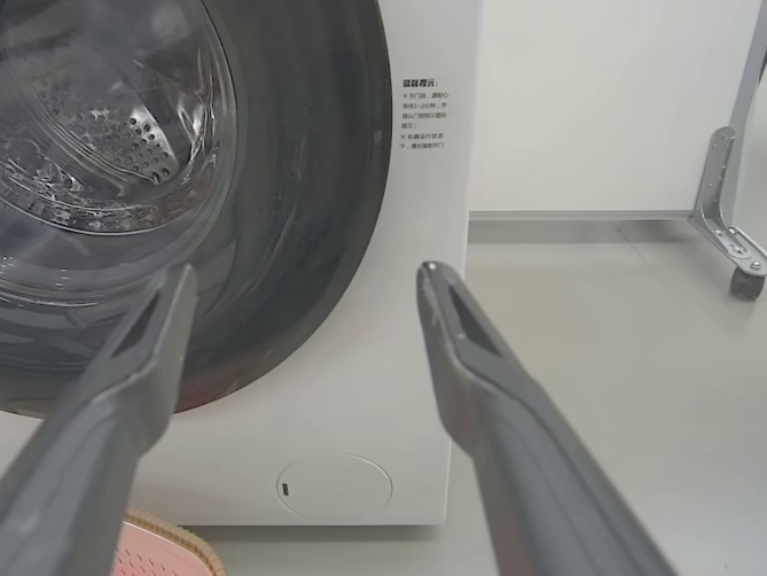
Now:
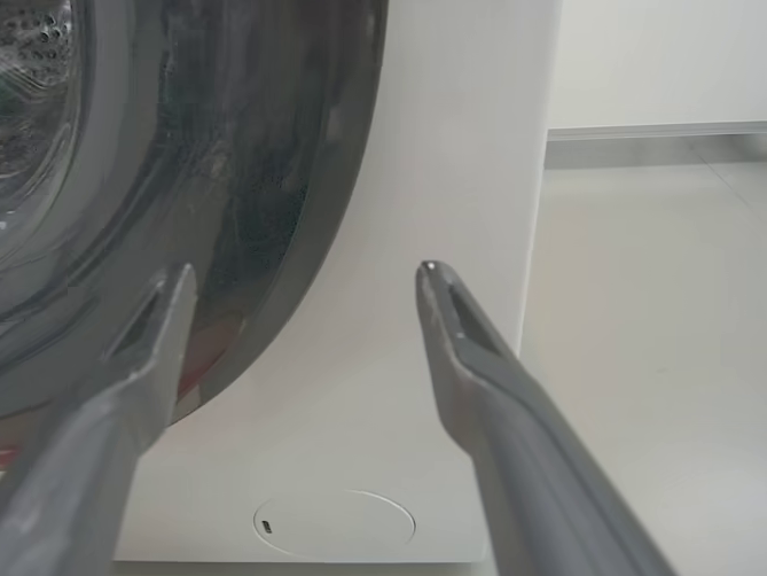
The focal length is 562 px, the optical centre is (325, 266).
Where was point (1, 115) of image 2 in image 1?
[146, 195]
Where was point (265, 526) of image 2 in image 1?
[284, 488]
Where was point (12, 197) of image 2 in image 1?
[154, 245]
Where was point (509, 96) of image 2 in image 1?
[448, 202]
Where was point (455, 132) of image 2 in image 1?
[419, 219]
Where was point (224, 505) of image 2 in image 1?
[254, 471]
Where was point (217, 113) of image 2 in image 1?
[295, 205]
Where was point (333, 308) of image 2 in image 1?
[345, 320]
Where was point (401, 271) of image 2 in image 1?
[388, 298]
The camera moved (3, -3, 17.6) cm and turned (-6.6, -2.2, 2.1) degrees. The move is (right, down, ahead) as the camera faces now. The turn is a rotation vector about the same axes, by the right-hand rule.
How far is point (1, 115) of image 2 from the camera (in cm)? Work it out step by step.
Match in image 1: (146, 195)
Lens distortion: small
Corrected for the turn = (146, 195) rotated by (6.6, 2.2, -2.1) degrees = (162, 136)
Shift in x = 162 - 1 = 161 px
Pixels from centre = 162 - 325 = -163 px
Depth = (focal length × move right - pixels from centre × move ahead) / shift = (562 × 3 - (-163) × 17.6) / 161 = (1686 - (-2868.8)) / 161 = 4554.8 / 161 = 28.3 cm
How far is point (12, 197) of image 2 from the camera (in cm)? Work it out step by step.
Match in image 1: (154, 245)
Lens distortion: small
Corrected for the turn = (154, 245) rotated by (6.6, 2.2, -2.1) degrees = (174, 186)
Shift in x = 174 - 12 = 162 px
Pixels from centre = 174 - 325 = -151 px
Depth = (focal length × move right - pixels from centre × move ahead) / shift = (562 × 3 - (-151) × 17.6) / 162 = (1686 - (-2657.6)) / 162 = 4343.6 / 162 = 26.8 cm
